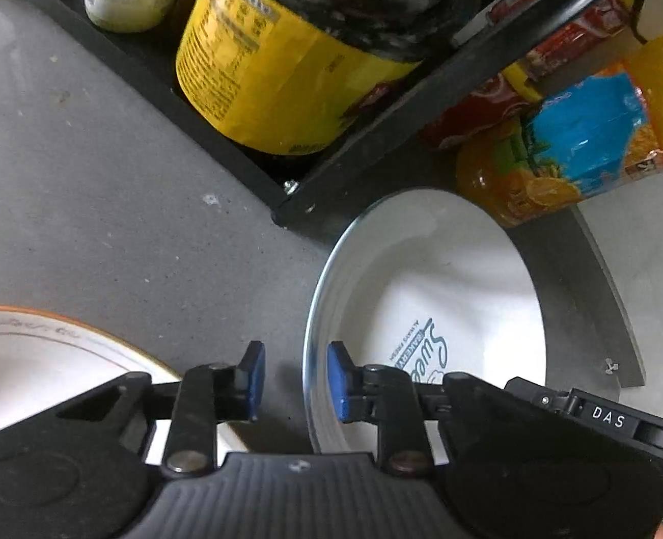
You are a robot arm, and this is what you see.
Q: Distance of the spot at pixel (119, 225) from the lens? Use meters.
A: 0.155 m
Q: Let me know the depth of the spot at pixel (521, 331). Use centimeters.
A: 25.4 cm
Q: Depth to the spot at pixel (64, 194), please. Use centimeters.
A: 14.2 cm
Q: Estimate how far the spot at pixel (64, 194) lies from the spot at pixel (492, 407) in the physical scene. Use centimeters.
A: 18.5 cm
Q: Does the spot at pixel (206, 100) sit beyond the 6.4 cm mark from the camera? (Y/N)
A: Y
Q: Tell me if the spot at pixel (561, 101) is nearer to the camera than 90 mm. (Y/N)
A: N
